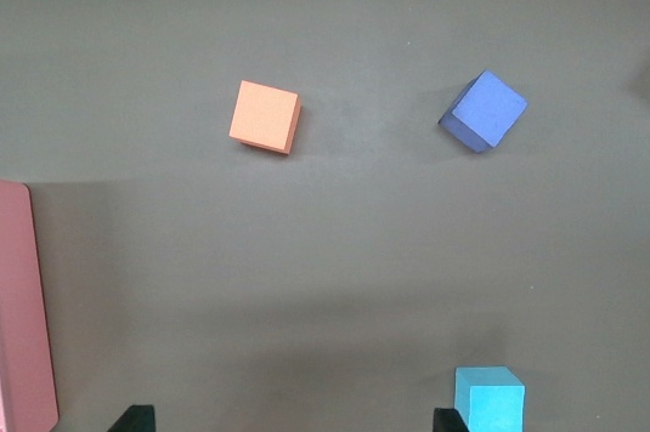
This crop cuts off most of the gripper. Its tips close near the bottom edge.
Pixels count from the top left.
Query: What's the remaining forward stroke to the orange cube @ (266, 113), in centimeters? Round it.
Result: About 34 centimeters.
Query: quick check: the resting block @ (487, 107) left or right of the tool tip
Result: Right, that's it.
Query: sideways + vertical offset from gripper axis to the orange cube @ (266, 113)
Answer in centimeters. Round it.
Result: The gripper should go 5 centimeters to the left and 17 centimeters up.
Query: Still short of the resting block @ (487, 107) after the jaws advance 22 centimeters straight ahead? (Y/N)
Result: Y
